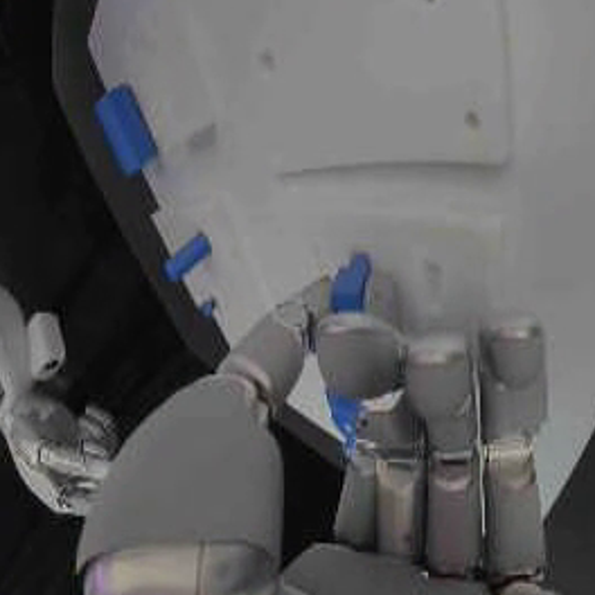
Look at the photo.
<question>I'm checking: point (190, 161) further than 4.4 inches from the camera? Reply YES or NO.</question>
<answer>YES</answer>
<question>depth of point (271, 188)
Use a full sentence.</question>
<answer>Point (271, 188) is at a depth of 6.6 inches.</answer>
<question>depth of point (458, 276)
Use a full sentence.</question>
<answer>Point (458, 276) appears at a camera distance of 4.2 inches.</answer>
